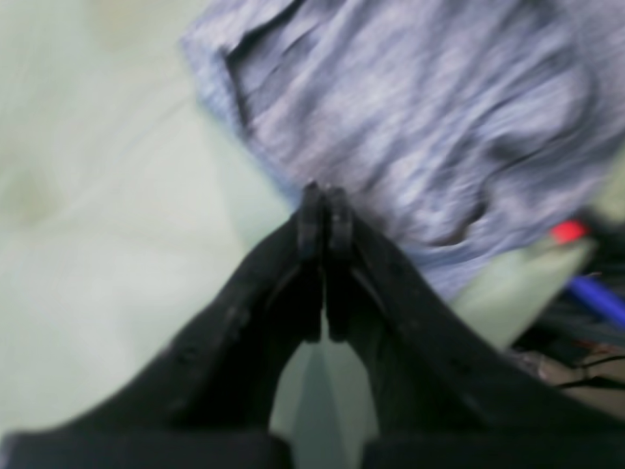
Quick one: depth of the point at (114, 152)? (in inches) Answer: 7.1 in
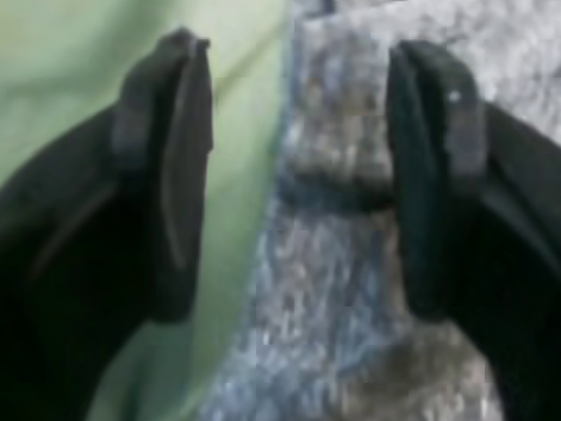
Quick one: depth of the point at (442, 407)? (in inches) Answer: 5.3 in
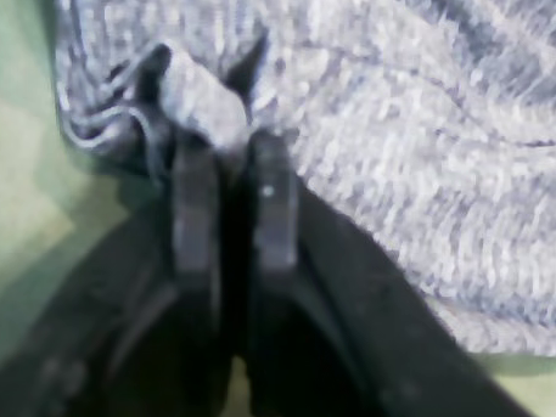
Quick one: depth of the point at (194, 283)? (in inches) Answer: 3.4 in
